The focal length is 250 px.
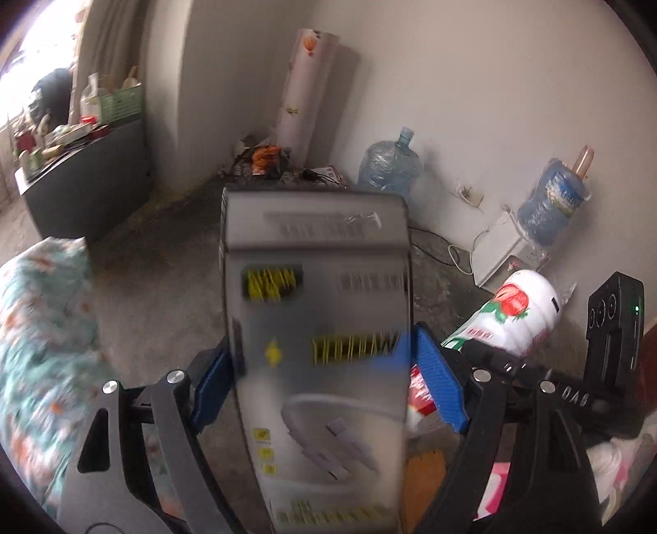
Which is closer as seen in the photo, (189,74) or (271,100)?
(189,74)

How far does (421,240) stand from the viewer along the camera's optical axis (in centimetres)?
126.8

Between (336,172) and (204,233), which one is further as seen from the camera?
(336,172)

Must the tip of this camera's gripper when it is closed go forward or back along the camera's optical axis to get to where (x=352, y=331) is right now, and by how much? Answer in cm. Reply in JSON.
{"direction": "back", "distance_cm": 2.8}

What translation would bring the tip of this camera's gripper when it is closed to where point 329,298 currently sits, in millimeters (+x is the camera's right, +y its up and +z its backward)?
(0, 20, 28)

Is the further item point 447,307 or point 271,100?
point 271,100

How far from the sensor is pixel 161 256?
0.787 m

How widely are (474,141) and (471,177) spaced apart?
19.0cm

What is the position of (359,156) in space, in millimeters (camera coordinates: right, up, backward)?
(148, 552, -1240)

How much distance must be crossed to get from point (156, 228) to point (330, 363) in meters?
1.067

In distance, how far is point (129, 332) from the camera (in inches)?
22.63

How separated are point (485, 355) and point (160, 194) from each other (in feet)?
4.347

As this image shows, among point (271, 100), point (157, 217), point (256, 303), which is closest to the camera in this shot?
point (256, 303)

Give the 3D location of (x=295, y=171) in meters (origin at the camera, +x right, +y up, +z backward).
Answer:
(-0.172, 0.437, -1.165)

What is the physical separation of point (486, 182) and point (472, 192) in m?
0.097

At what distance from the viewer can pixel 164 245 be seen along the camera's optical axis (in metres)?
0.824

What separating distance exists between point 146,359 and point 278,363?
723 millimetres

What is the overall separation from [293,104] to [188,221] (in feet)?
2.249

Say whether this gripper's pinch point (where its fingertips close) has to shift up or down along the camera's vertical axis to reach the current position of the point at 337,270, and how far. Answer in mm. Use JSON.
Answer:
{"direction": "up", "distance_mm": 31}

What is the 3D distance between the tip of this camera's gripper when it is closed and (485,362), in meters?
0.105

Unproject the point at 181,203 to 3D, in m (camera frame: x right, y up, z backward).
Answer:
(-0.684, 0.264, -0.989)

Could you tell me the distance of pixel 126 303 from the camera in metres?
0.627

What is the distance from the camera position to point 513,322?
0.145 meters

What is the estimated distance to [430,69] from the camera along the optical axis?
826mm

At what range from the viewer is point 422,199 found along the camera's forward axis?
1.256 meters

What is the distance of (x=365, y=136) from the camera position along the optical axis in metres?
1.163

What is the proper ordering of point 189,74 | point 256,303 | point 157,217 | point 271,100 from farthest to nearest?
point 271,100, point 157,217, point 189,74, point 256,303
